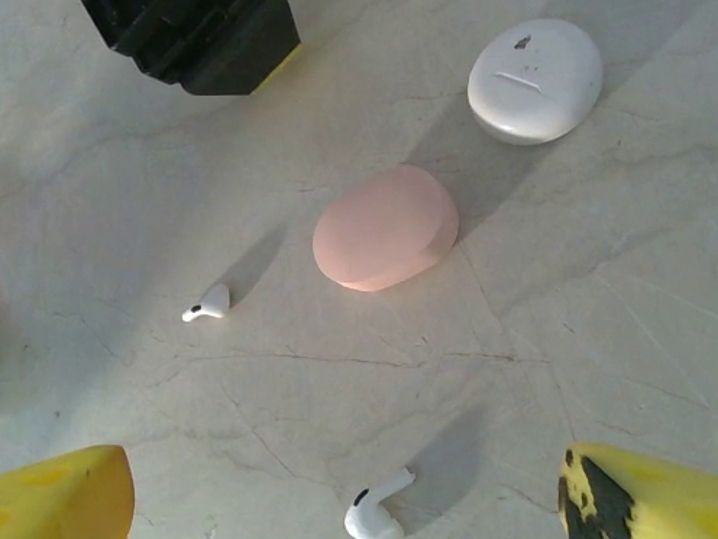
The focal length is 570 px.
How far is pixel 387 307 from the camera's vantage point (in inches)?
9.54

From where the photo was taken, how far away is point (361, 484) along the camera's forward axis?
23.0 cm

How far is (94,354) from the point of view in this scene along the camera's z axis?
0.327m

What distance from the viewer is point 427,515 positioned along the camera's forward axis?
21.4 centimetres

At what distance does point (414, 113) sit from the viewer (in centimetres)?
25.8

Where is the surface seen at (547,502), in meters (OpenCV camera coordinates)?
(0.064, 0.079, 0.197)

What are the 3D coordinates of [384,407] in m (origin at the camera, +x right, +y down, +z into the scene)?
(0.010, 0.056, 0.232)

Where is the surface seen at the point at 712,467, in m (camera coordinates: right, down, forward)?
(0.107, 0.060, 0.177)

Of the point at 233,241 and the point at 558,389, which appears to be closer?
the point at 558,389

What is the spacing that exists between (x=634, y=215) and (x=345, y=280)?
0.108 meters

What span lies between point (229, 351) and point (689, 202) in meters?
0.204

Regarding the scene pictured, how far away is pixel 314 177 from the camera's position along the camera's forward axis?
27.7cm

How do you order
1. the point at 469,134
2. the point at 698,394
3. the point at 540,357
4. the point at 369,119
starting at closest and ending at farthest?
the point at 698,394, the point at 540,357, the point at 469,134, the point at 369,119

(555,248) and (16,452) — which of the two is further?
(16,452)

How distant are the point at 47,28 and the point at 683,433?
0.512m

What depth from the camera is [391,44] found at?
274mm

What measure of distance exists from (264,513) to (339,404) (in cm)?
5.9

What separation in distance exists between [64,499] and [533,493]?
0.167m

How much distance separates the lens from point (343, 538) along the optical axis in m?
0.228

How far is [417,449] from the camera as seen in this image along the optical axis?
0.222 m

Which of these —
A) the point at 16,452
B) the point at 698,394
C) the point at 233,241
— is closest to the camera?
the point at 698,394

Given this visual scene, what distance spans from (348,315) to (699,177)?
142 mm

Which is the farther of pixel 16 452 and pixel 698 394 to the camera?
pixel 16 452
